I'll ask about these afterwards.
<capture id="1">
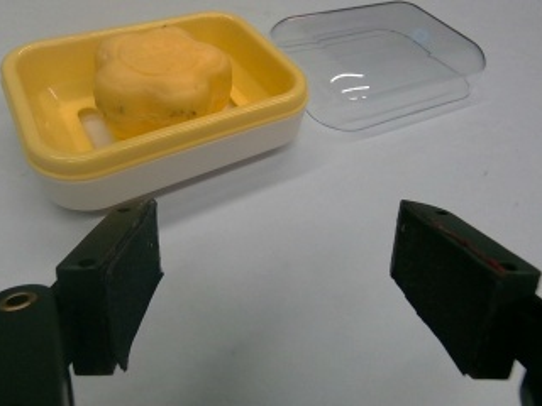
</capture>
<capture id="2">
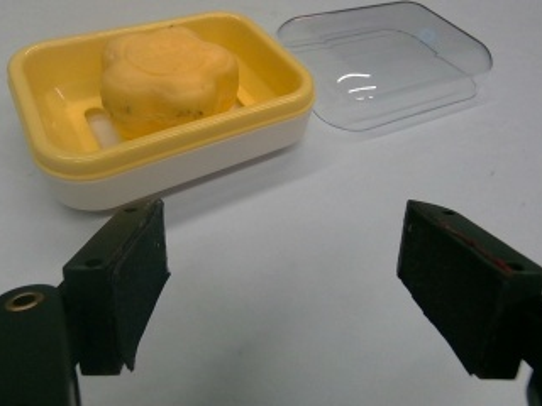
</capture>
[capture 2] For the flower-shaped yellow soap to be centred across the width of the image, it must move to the right.
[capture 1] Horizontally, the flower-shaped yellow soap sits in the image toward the left.
